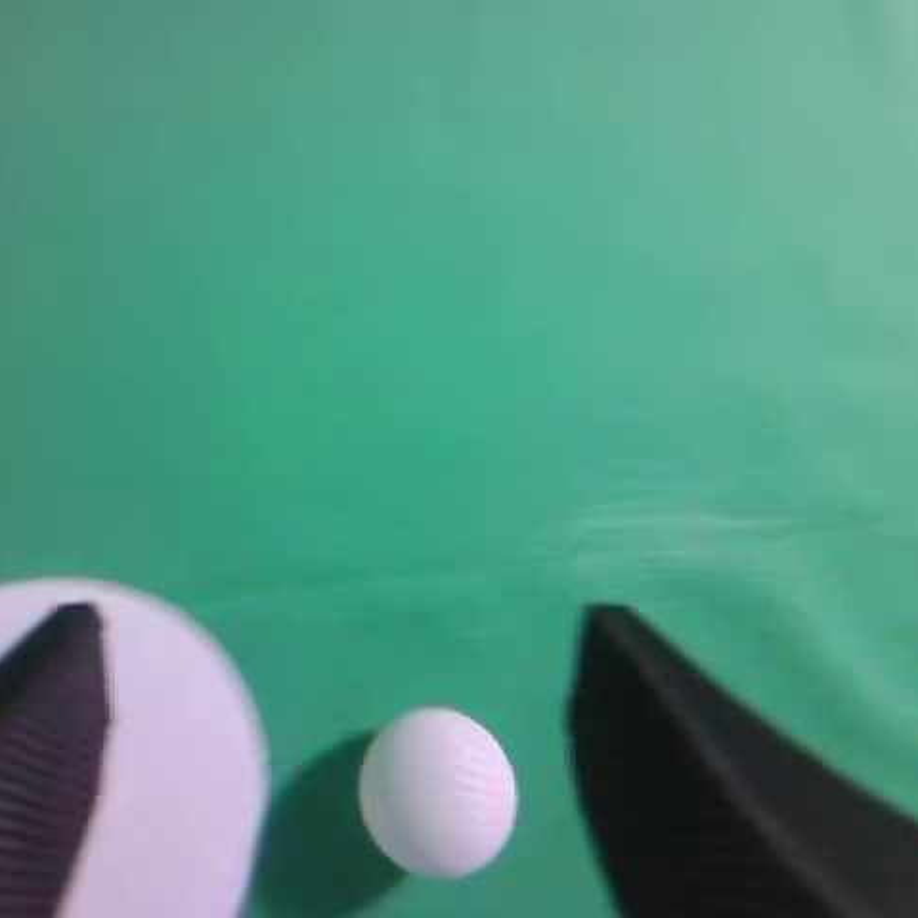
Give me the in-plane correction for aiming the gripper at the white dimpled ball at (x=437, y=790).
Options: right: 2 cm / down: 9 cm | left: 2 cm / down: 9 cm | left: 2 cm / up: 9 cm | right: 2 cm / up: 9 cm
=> right: 2 cm / down: 9 cm
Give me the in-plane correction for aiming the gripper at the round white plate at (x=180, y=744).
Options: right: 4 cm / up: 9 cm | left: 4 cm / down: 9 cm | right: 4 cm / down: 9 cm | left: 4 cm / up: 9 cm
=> left: 4 cm / down: 9 cm
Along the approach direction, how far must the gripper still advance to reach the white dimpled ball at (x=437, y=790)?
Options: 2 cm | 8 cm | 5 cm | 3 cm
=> 8 cm
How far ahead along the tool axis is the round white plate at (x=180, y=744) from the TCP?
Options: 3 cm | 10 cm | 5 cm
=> 10 cm
